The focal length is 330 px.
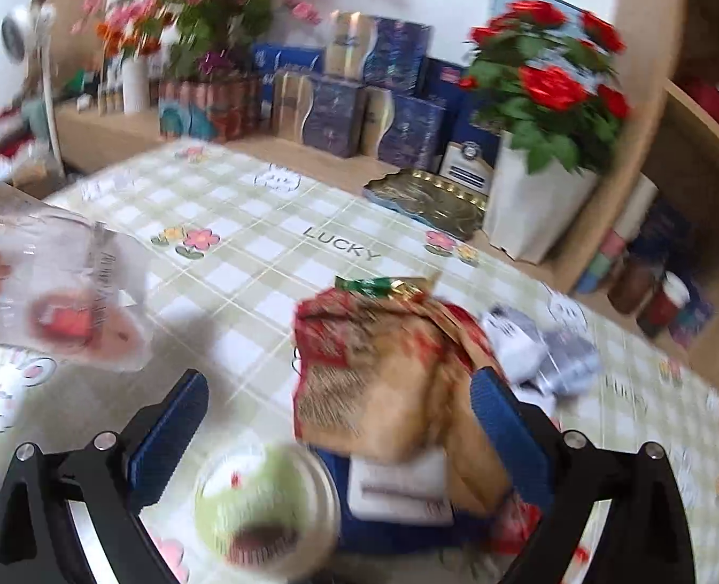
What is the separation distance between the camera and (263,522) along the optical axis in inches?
5.02

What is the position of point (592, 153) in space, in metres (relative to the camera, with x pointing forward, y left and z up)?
(0.349, -0.334, 0.191)

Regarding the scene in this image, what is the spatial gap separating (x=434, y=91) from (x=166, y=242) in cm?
60.0

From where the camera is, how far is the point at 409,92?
0.576 metres

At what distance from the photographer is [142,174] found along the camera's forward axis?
0.427 metres

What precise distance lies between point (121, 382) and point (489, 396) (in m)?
0.249

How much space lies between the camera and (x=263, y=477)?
144mm

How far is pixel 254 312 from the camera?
11.14 inches

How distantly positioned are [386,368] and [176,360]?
167mm

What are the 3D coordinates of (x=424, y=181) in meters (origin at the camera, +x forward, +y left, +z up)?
(0.659, -0.140, 0.232)

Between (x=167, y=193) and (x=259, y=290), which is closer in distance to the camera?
(x=259, y=290)

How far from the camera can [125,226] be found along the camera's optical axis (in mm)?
328

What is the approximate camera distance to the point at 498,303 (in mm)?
364

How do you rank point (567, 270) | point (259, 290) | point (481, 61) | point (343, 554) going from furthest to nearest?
point (567, 270), point (481, 61), point (259, 290), point (343, 554)

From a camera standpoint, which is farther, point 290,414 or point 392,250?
point 392,250

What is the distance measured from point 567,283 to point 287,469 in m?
0.482

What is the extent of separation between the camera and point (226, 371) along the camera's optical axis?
0.233m

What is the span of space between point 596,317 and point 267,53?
37.80 inches

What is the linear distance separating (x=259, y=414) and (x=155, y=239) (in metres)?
0.245

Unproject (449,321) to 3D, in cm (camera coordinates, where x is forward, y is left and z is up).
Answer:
(18.9, -5.3, -1.7)

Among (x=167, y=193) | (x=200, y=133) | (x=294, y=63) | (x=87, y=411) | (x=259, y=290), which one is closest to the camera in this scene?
(x=87, y=411)

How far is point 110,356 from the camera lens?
0.134 metres

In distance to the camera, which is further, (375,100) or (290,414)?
(375,100)
